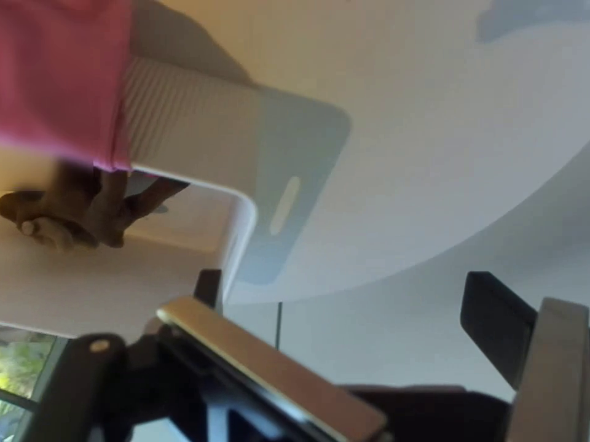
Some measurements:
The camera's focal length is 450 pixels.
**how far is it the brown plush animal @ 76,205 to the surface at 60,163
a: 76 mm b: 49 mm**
b

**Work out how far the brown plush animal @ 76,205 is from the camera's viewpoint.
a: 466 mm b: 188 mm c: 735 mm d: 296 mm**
a

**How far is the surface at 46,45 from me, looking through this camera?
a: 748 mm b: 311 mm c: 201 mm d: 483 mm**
b

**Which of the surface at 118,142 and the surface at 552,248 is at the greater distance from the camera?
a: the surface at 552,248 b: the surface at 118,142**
a

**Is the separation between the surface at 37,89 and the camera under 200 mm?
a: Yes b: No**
b

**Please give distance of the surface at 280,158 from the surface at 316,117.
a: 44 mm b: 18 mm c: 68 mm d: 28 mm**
c

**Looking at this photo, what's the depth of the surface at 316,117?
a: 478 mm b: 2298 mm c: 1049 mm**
a

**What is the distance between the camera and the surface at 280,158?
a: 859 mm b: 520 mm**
b

